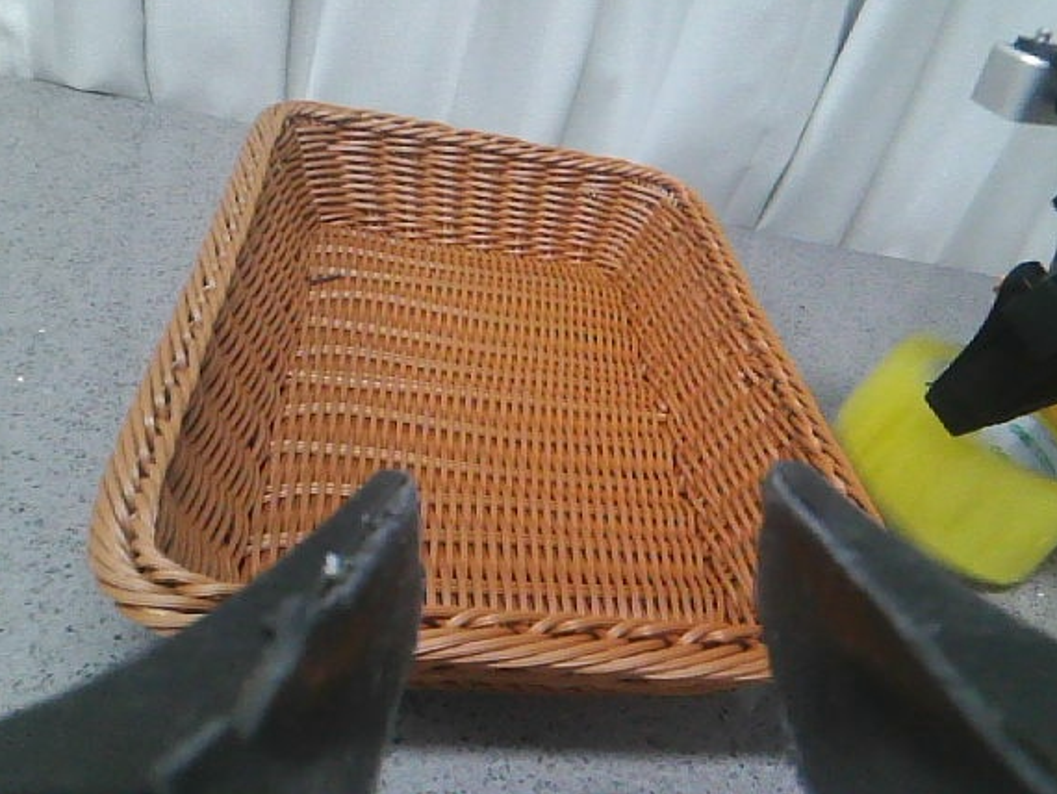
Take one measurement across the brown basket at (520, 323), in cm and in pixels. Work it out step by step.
Real size ≈ 24.2 cm
Opposite edges: (157, 347), (865, 494)
Size in the image = √((865 − 157)² + (494 − 347)²) = 723 px
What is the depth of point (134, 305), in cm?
40.0
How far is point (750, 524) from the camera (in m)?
0.352
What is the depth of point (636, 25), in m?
0.597
